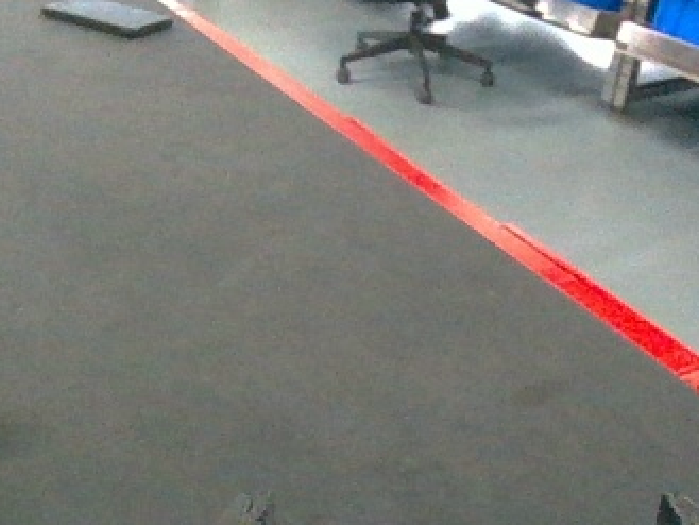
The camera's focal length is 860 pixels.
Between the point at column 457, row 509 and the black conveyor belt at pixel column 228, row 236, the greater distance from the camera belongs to the black conveyor belt at pixel column 228, row 236.
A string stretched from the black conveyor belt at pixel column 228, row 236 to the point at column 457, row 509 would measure 13.2 inches.
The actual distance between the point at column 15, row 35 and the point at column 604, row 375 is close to 34.1 inches.
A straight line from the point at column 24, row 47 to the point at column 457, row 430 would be 31.6 inches long.
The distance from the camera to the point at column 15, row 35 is 43.6 inches.
